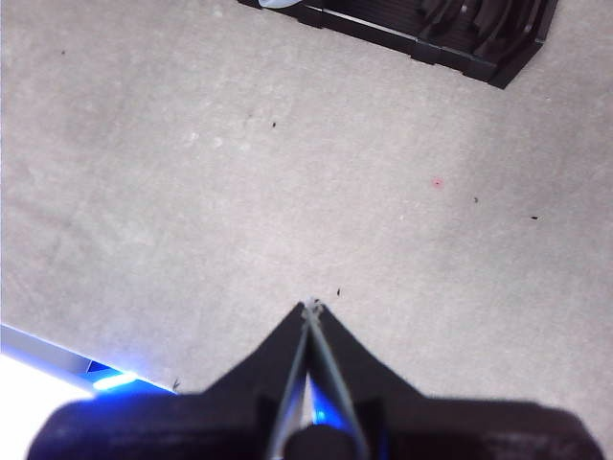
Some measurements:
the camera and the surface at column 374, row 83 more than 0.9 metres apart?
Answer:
No
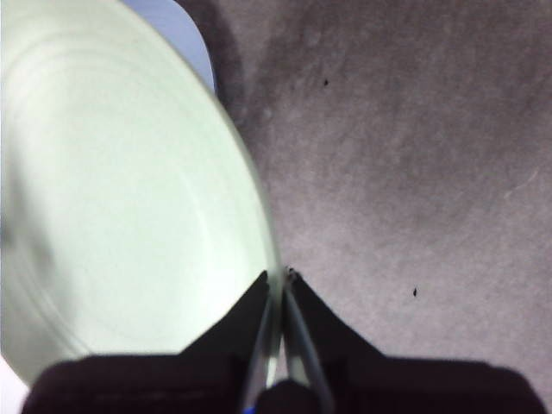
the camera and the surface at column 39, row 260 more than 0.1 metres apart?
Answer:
Yes
